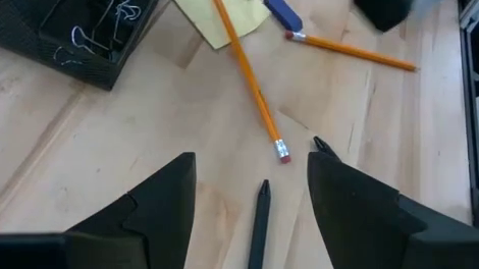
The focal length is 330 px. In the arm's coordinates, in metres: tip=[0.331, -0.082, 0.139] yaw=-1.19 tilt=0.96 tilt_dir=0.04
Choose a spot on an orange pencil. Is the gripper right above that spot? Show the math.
Orange pencil: pixel (279, 146)
Where the gripper would land: (151, 232)
Offset right in the image ~ 0.096 m
Offset up in the image ~ 0.074 m
Image right, in the arm's axes = (cos(yaw), sin(yaw)) = (cos(-1.19), sin(-1.19)) = (0.372, -0.928)
Image up, in the arm's axes = (-sin(yaw), cos(yaw)) = (0.928, 0.372)
Move = offset right * image right + offset up * image up = 0.096 * (0.372, -0.928) + 0.074 * (0.928, 0.372) = (0.104, -0.062) m
Goal = tip + move = (0.331, -0.082) + (0.104, -0.062) = (0.435, -0.144) m
Length of the move = sqrt(0.104**2 + (-0.062)**2) = 0.121 m
Lined up (within 0.02 m)? 0.121 >= 0.02, so no
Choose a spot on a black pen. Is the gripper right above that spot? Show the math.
Black pen: pixel (259, 231)
Where the gripper would land: (151, 232)
Offset right in the image ~ 0.075 m
Offset up in the image ~ 0.005 m
Image right, in the arm's axes = (cos(yaw), sin(yaw)) = (cos(-1.19), sin(-1.19)) = (0.372, -0.928)
Image up, in the arm's axes = (-sin(yaw), cos(yaw)) = (0.928, 0.372)
Move = offset right * image right + offset up * image up = 0.075 * (0.372, -0.928) + 0.005 * (0.928, 0.372) = (0.033, -0.068) m
Goal = tip + move = (0.331, -0.082) + (0.033, -0.068) = (0.364, -0.150) m
Length of the move = sqrt(0.033**2 + (-0.068)**2) = 0.076 m
Lined up (within 0.02 m)? 0.076 >= 0.02, so no
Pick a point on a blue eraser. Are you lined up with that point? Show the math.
Blue eraser: pixel (284, 14)
Where the gripper would land: (151, 232)
Offset right in the image ~ 0.109 m
Offset up in the image ~ 0.221 m
Image right, in the arm's axes = (cos(yaw), sin(yaw)) = (cos(-1.19), sin(-1.19)) = (0.372, -0.928)
Image up, in the arm's axes = (-sin(yaw), cos(yaw)) = (0.928, 0.372)
Move = offset right * image right + offset up * image up = 0.109 * (0.372, -0.928) + 0.221 * (0.928, 0.372) = (0.246, -0.019) m
Goal = tip + move = (0.331, -0.082) + (0.246, -0.019) = (0.577, -0.101) m
Length of the move = sqrt(0.246**2 + (-0.019)**2) = 0.247 m
Lined up (within 0.02 m)? 0.247 >= 0.02, so no
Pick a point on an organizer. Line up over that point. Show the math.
Organizer: pixel (8, 0)
Where the gripper would land: (151, 232)
Offset right in the image ~ -0.110 m
Offset up in the image ~ 0.112 m
Image right, in the arm's axes = (cos(yaw), sin(yaw)) = (cos(-1.19), sin(-1.19)) = (0.372, -0.928)
Image up, in the arm's axes = (-sin(yaw), cos(yaw)) = (0.928, 0.372)
Move = offset right * image right + offset up * image up = -0.110 * (0.372, -0.928) + 0.112 * (0.928, 0.372) = (0.063, 0.144) m
Goal = tip + move = (0.331, -0.082) + (0.063, 0.144) = (0.394, 0.062) m
Length of the move = sqrt(0.063**2 + 0.144**2) = 0.157 m
Lined up to begin with (within 0.02 m)? 0.157 >= 0.02, so no
